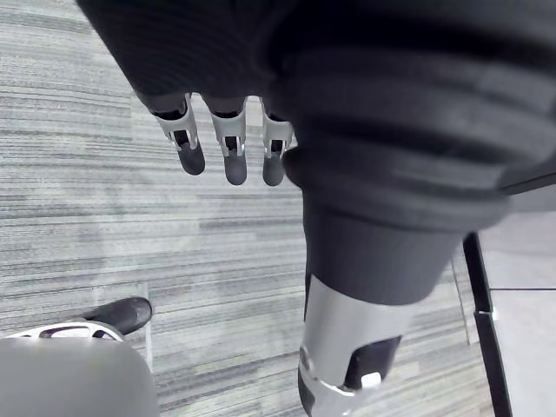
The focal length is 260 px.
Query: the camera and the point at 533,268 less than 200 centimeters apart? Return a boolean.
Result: true
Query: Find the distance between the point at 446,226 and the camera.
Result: approx. 5.4 centimeters
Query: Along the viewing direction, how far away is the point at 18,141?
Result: approx. 53.9 centimeters
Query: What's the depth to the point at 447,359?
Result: approx. 86.4 centimeters
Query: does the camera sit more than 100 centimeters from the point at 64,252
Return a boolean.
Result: false
